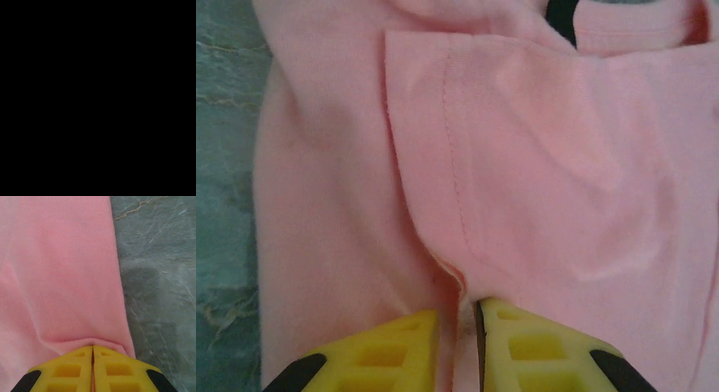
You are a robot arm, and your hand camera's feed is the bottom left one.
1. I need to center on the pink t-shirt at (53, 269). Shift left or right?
Left.
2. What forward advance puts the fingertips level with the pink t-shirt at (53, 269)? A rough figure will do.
3 cm.
